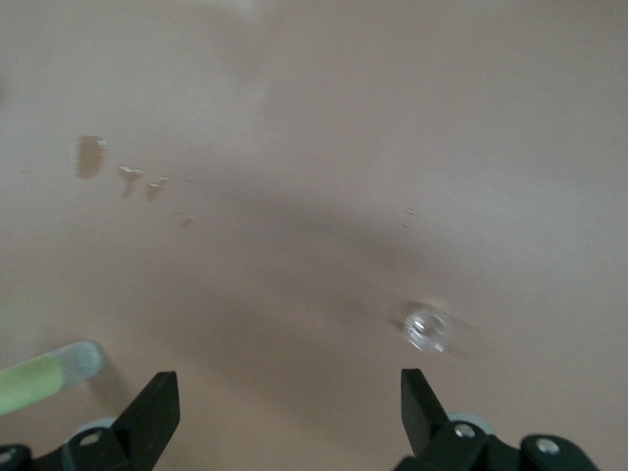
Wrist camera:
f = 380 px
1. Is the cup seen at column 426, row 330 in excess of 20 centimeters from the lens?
Yes.
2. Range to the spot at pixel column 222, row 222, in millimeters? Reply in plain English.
The spot at pixel column 222, row 222 appears at a camera distance of 631 millimeters.
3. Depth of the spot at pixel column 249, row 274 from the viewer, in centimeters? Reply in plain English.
The camera sees the spot at pixel column 249, row 274 at a depth of 61.9 centimeters.
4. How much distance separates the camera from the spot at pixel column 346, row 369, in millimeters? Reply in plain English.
The camera is separated from the spot at pixel column 346, row 369 by 573 millimeters.
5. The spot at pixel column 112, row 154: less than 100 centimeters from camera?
Yes.
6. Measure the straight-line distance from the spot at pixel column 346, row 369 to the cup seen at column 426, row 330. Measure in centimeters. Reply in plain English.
In the real scene, the spot at pixel column 346, row 369 and the cup seen at column 426, row 330 are separated by 13.5 centimeters, point to point.
